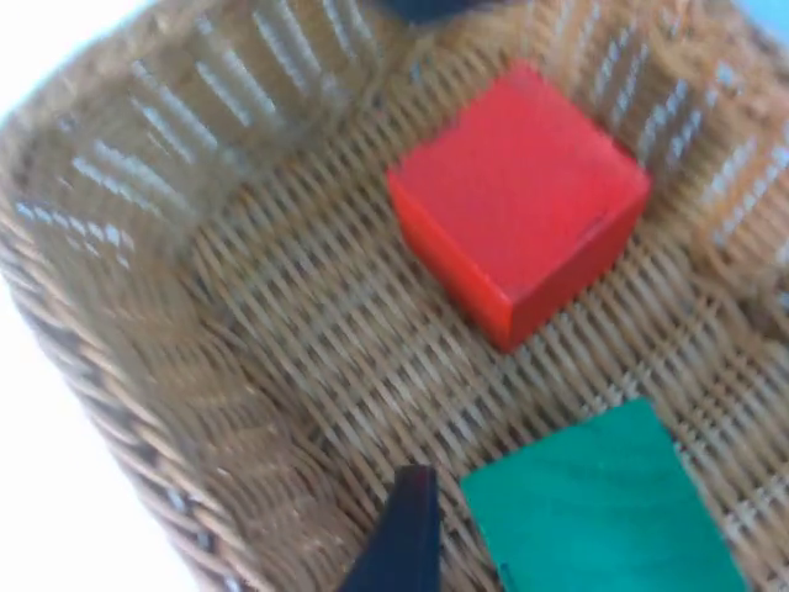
The red cube at column 518, row 197 is approximately 6.5 cm in width.
Between the red cube at column 518, row 197 and the basket at column 148, row 308, the distance is 11.5 cm.
